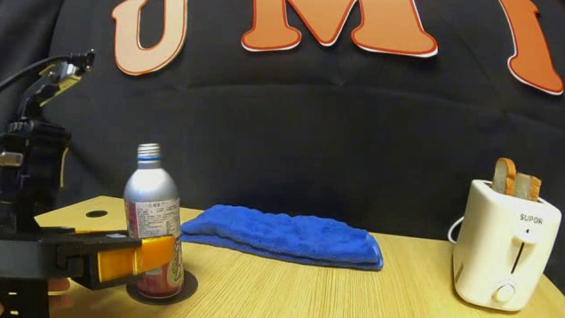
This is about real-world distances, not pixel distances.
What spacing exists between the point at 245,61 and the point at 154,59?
259 millimetres

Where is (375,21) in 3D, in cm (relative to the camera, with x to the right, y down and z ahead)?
(18.6, -29.9, 45.9)

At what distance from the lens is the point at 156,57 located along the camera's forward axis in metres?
0.636

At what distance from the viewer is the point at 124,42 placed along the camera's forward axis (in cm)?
66.5

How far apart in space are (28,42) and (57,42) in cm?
12.1

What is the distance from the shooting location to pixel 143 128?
2.195 feet

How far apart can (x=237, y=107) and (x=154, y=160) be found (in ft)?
1.152

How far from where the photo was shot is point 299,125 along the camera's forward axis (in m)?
0.560

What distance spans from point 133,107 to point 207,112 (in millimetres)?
229

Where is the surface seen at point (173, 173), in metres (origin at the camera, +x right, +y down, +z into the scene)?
(-0.265, 0.036, 0.663)

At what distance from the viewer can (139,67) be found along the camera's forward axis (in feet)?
2.153

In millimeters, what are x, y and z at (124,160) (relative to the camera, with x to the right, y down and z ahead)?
(-430, -11, 702)

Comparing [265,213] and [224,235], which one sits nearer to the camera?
[224,235]

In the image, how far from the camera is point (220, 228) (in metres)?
0.477

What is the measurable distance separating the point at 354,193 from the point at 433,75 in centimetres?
30.6

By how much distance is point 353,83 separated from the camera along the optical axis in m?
0.510

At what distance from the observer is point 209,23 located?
0.582 m

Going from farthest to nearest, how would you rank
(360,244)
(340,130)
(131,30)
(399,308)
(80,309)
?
(131,30) → (340,130) → (360,244) → (399,308) → (80,309)

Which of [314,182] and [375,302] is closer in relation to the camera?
[375,302]

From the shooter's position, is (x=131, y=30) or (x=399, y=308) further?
(x=131, y=30)

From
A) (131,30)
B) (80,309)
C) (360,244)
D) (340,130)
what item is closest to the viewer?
(80,309)

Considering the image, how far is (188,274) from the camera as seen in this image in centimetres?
34.8

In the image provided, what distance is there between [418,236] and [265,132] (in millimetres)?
404
